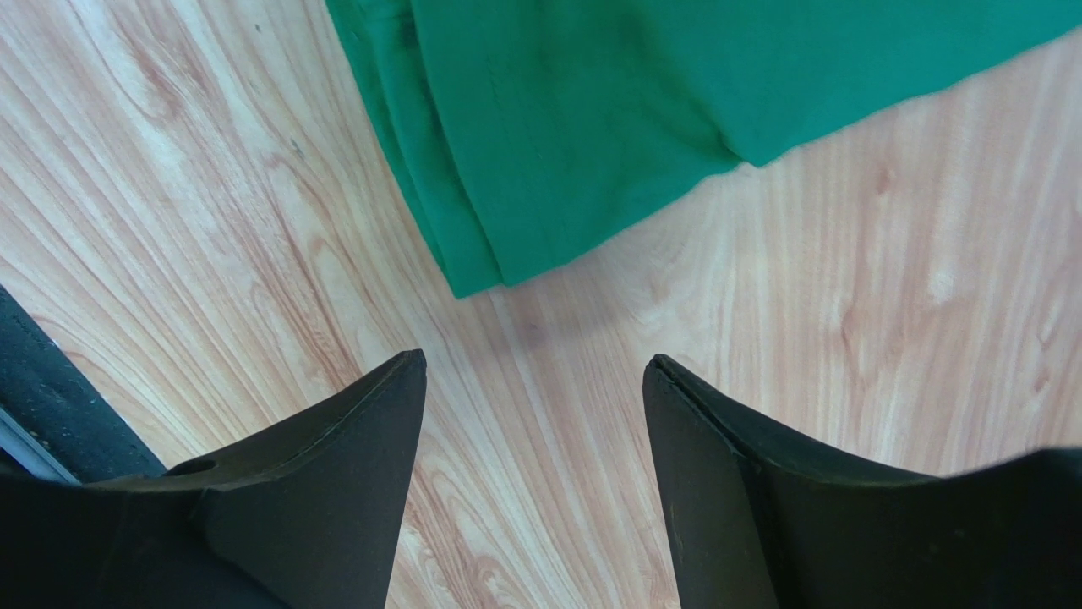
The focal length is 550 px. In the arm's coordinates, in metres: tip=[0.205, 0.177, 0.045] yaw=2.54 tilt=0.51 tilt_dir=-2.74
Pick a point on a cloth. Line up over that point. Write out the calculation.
Cloth: at (561, 108)
Where the gripper would land: (503, 313)
Gap right in the picture ≈ 0.014 m
Gap up in the picture ≈ 0.065 m
Picture right, in the arm's axes = (cos(yaw), sin(yaw)) = (cos(2.54), sin(2.54)) = (-0.824, 0.566)
Picture up, in the arm's axes = (-sin(yaw), cos(yaw)) = (-0.566, -0.824)
Move = gap right × picture right + gap up × picture up = 0.014 × (-0.824, 0.566) + 0.065 × (-0.566, -0.824) = (-0.048, -0.046) m
Target = tip + move = (0.205, 0.177) + (-0.048, -0.046) = (0.157, 0.131) m
Distance to move = √((-0.048)² + (-0.046)²) = 0.066 m
Lined up before the move (within 0.02 m)? 0.066 ≥ 0.02, so no
